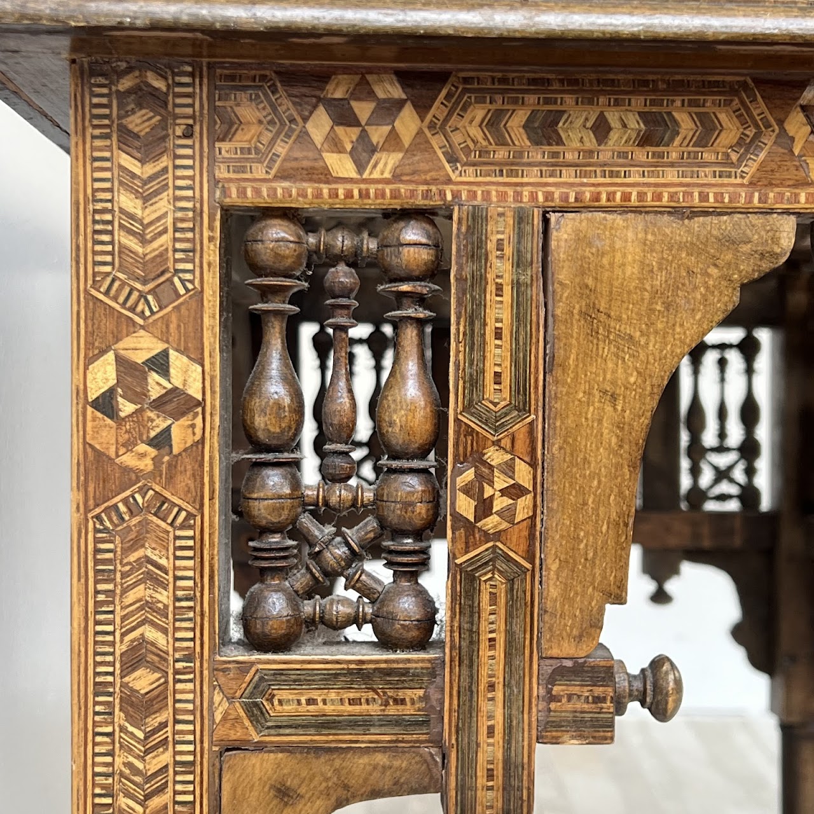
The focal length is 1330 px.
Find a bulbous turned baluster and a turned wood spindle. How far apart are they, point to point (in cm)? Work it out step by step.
Bulbous turned baluster: at (407, 433), depth: about 34.1 cm
Turned wood spindle: at (273, 436), depth: about 34.1 cm
Difference across the image: about 3.4 cm
Depth difference = 34.1 - 34.1 = 0.0 cm
Straight-line distance = sqrt(difference across the image^2 + depth difference^2) = sqrt(3.4^2 + 0.0^2) = 3.4 cm
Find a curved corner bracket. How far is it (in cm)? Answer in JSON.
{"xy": [622, 381], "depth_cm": 33.9}
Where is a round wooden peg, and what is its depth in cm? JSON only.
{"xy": [650, 688], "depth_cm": 35.1}
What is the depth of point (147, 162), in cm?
33.4
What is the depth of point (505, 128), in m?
0.336
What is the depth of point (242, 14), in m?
0.309
